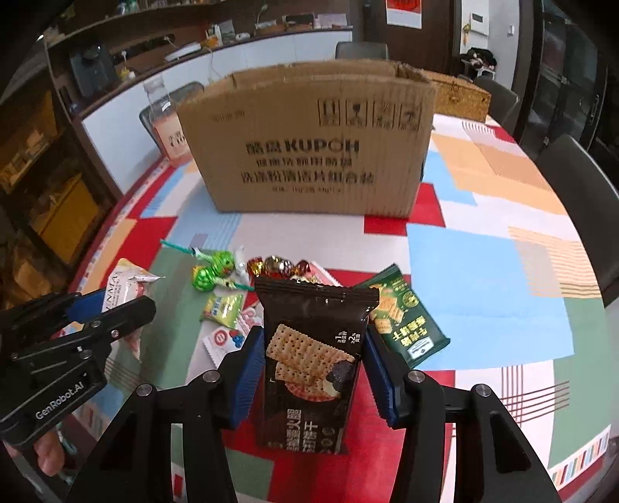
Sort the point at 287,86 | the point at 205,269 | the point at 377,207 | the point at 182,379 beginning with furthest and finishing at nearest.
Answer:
the point at 377,207 > the point at 205,269 > the point at 182,379 > the point at 287,86

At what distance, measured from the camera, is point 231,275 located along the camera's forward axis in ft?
0.728

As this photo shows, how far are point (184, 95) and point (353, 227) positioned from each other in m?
0.965

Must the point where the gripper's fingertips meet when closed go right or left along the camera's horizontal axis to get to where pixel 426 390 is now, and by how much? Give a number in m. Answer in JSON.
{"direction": "right", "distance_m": 0.036}

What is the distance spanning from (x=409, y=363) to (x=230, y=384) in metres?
0.136

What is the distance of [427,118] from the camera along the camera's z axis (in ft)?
0.473

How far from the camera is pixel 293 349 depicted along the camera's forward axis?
0.107 m

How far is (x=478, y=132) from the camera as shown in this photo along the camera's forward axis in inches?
15.06

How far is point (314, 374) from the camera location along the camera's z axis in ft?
0.341

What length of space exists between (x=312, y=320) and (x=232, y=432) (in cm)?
12.9

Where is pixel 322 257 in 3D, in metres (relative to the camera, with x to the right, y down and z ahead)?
(0.009, -0.009, 0.231)

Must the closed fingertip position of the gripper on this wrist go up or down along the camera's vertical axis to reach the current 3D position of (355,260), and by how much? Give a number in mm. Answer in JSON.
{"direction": "up", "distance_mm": 43}

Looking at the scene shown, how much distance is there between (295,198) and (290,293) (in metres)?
0.161

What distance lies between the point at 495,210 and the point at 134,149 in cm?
124.1

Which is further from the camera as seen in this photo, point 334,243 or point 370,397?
point 334,243

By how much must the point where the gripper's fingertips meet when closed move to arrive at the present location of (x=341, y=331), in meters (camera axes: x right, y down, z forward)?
(0.012, -0.007, -0.024)

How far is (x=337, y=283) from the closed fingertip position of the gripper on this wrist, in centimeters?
8.6

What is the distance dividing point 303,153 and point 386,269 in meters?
0.129

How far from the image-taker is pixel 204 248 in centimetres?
25.5

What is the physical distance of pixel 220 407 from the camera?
6.3 centimetres

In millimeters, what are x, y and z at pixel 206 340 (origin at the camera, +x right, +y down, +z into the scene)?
(-93, 64, 186)

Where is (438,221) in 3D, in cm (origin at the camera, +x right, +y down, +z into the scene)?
(14.4, -5.1, 24.3)

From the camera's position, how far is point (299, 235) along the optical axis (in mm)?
250

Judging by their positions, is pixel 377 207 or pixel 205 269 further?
pixel 377 207

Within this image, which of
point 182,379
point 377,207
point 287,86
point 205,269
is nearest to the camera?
point 287,86

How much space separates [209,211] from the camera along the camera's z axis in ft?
0.954

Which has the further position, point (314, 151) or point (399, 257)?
point (399, 257)
